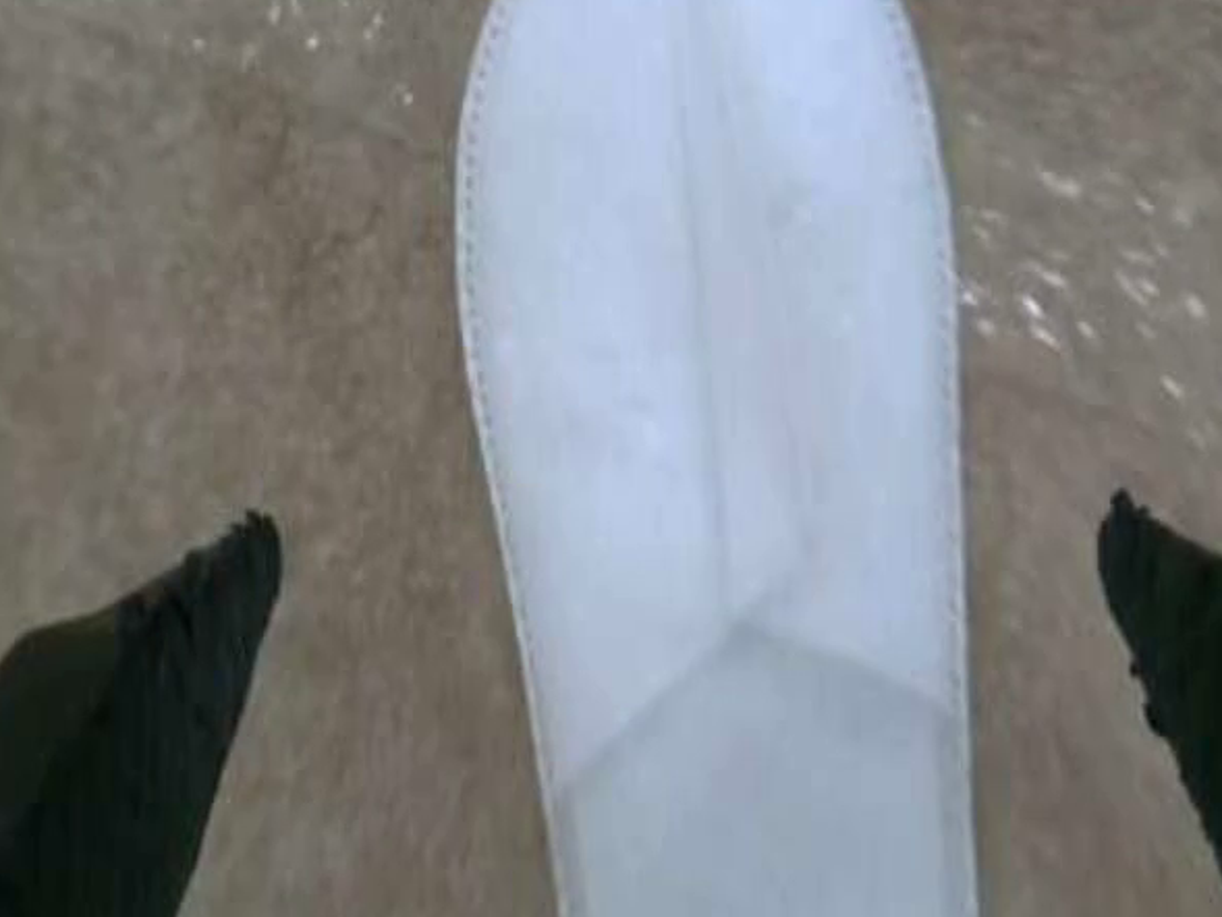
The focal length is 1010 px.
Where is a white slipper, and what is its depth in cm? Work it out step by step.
Position in the image: (712, 297)
Edges: (503, 533), (959, 510)
Span in the image = √((959 − 503)² + (533 − 510)²) = 457 px
Actual span ≈ 10.2 cm
Distance from the camera = focal length × actual span ÷ span in the image = 1010 × 10.2 ÷ 457 = 22.5 cm
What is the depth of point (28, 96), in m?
0.27
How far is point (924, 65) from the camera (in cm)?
22.9
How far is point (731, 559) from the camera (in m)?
0.22
